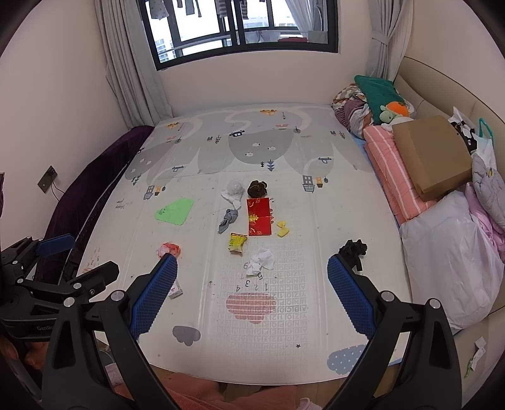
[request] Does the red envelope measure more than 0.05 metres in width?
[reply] Yes.
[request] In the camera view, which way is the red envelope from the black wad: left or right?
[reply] Left.
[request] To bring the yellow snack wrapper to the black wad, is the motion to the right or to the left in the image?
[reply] Right.
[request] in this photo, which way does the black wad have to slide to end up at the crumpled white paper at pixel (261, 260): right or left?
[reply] Left.
